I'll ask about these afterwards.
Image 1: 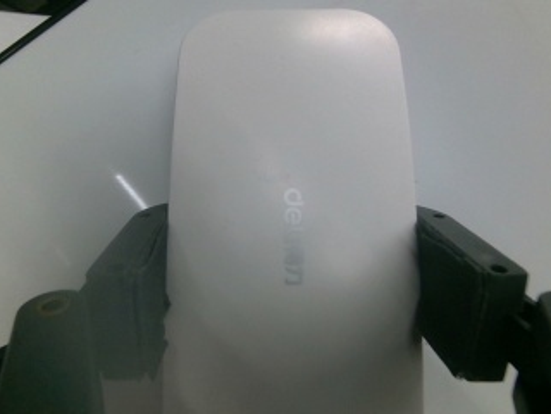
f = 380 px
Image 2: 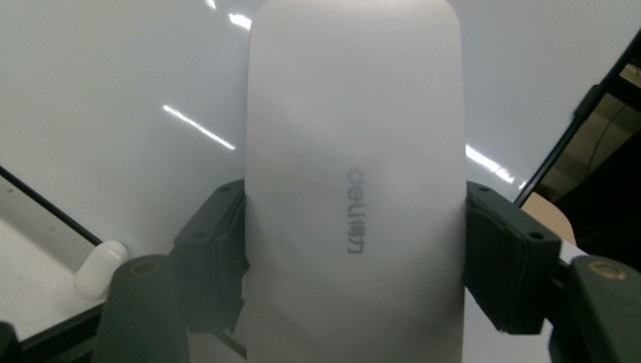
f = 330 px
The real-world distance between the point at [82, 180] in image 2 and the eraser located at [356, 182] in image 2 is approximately 10.6 cm.
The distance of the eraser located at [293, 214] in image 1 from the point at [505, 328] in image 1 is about 4.6 cm.
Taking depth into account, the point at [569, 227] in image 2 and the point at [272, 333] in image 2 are 43.0 cm apart.
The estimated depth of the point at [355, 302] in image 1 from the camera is 8.5 cm.
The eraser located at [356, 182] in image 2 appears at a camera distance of 8.7 cm.
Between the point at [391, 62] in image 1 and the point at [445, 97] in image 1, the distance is 4.9 cm.
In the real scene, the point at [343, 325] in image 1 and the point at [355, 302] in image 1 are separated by 0.6 cm, point to point.
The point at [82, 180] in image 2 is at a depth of 12.3 cm.
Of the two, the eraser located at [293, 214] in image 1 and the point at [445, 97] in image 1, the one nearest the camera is the eraser located at [293, 214] in image 1.
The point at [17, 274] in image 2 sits 13.1 cm from the camera.
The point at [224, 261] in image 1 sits 8.5 cm from the camera.
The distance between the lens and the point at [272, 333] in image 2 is 8.4 cm.
